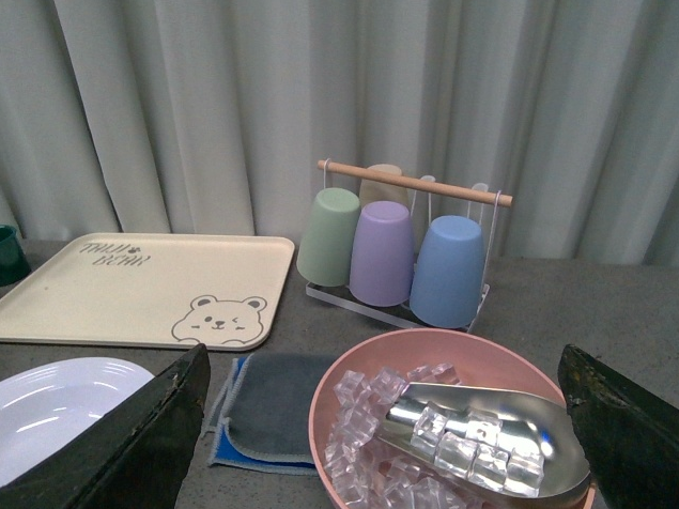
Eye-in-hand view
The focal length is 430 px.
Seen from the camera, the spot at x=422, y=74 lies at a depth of 578 millimetres.
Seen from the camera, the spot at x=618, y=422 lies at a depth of 80 millimetres.
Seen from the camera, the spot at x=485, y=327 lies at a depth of 549 millimetres.
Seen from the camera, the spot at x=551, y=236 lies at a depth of 702 millimetres.
